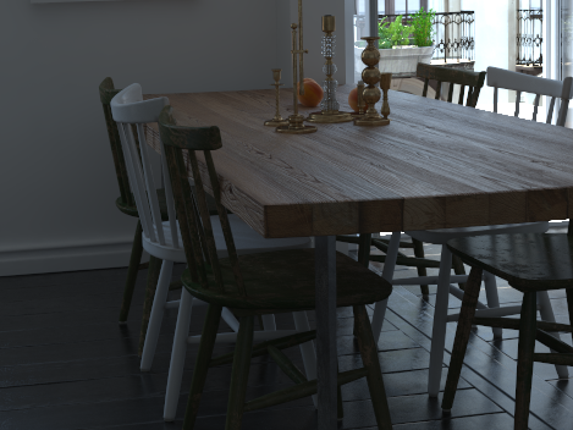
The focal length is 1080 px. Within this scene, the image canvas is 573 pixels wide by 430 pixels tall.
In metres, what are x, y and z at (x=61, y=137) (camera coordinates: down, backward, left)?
(-0.30, -4.19, 0.89)

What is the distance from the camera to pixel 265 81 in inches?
173

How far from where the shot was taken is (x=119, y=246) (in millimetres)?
4337

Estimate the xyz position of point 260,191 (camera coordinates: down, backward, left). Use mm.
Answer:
(-46, -2060, 50)

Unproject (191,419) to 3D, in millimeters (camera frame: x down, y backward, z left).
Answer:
(500, -2702, 237)

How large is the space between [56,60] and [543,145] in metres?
2.18

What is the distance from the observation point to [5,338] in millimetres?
3467

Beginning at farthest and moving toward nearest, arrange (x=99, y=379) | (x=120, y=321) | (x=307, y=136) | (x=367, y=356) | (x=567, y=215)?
1. (x=120, y=321)
2. (x=99, y=379)
3. (x=307, y=136)
4. (x=367, y=356)
5. (x=567, y=215)

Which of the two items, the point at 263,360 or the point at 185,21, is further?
the point at 185,21

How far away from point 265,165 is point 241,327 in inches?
14.1

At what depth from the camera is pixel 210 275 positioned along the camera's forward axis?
2.52 metres

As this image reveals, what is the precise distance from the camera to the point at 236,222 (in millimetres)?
3083

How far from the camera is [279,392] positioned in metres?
2.42

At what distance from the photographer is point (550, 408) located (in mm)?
2920

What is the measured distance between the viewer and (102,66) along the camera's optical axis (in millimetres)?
4182

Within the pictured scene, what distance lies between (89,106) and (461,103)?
4.82 ft

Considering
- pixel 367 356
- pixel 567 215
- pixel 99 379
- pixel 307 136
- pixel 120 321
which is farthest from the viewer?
pixel 120 321

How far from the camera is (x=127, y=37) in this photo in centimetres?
419

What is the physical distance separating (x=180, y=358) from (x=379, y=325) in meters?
0.80

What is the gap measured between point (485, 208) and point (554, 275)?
528 millimetres

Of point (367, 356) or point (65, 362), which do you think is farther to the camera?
point (65, 362)

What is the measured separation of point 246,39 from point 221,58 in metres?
0.13

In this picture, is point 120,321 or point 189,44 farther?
point 189,44
